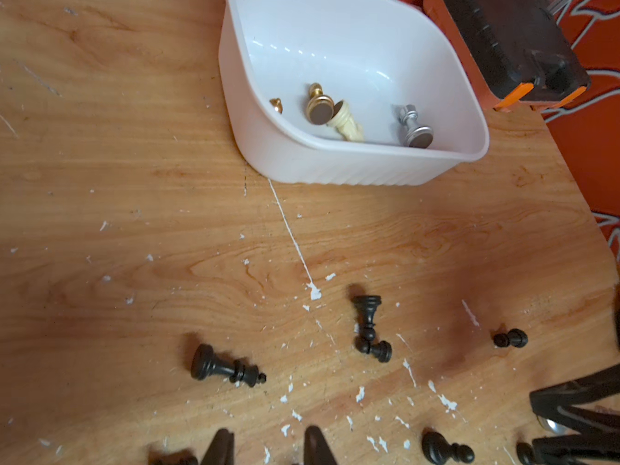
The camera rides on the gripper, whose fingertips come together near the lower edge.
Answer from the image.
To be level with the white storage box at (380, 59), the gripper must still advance 33.5 cm.
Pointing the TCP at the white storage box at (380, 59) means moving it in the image up.
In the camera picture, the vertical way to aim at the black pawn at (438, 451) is down.
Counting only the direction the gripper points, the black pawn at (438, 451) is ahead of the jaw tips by 8.2 cm.
